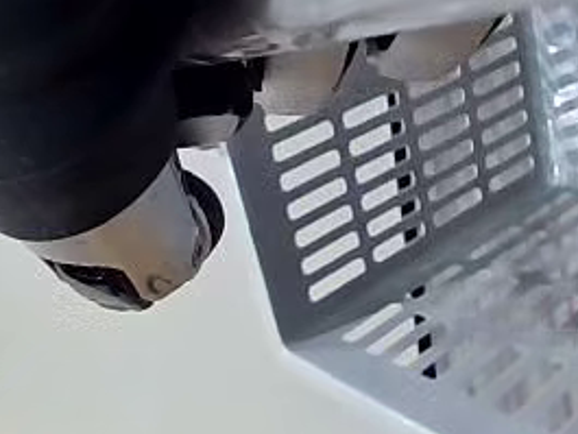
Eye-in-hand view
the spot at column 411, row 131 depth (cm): 34.7
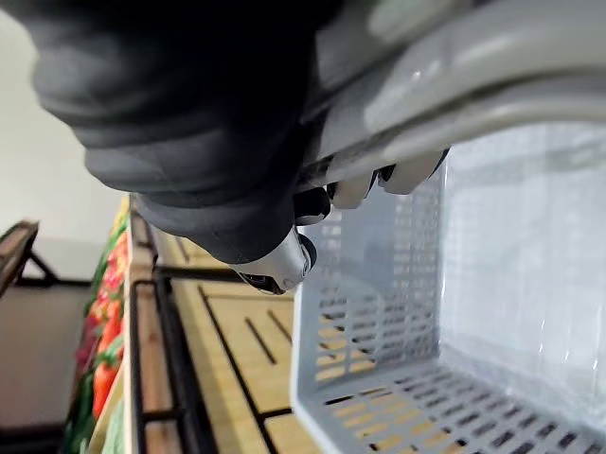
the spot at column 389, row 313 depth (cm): 31.3
